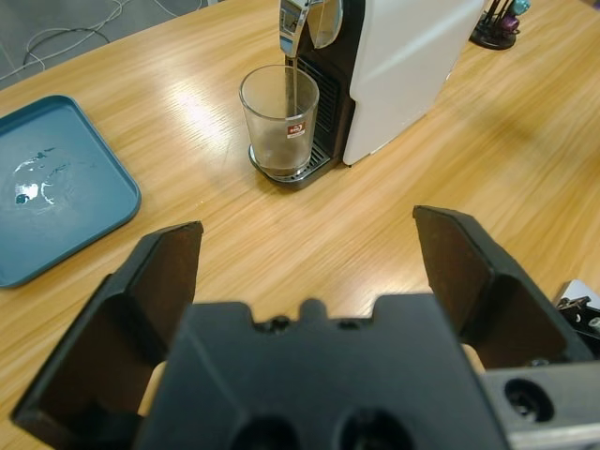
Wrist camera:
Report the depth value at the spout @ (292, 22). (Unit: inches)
Its depth is about 8.3 in.
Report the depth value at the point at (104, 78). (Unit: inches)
Its depth is about 15.6 in.
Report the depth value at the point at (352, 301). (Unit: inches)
Its depth is about 11.3 in.
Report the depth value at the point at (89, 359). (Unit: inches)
Its depth is about 2.5 in.
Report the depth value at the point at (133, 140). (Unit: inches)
Its depth is about 13.9 in.
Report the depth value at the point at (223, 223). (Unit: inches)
Its depth is about 12.4 in.
